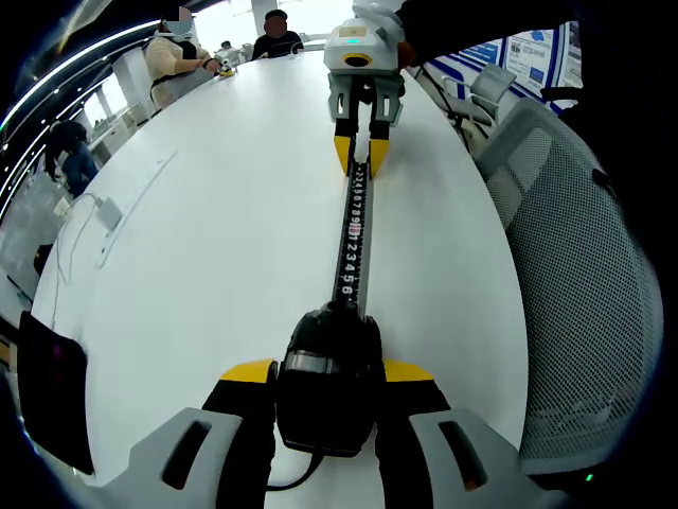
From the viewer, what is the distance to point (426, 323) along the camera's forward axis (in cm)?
17.6

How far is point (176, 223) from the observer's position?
10.07 inches

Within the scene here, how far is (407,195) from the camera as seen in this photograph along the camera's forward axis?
0.25 meters

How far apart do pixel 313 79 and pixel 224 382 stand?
0.80 metres

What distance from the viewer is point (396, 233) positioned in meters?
0.22

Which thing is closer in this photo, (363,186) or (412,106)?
(363,186)

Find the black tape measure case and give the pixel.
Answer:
[328, 366]

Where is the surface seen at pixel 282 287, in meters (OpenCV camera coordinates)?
(-0.046, 0.027, 0.201)

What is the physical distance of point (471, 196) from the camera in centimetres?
24.5

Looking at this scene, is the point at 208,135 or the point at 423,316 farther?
the point at 208,135

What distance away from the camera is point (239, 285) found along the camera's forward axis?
8.04 inches

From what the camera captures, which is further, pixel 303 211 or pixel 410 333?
pixel 303 211

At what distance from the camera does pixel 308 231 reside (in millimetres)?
231

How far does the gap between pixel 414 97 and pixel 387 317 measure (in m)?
0.55

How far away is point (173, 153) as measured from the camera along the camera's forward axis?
380 mm

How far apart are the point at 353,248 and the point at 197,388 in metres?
0.20

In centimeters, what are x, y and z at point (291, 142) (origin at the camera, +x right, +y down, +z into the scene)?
(-6.7, -18.8, 32.7)

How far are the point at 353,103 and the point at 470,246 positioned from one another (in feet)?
0.71
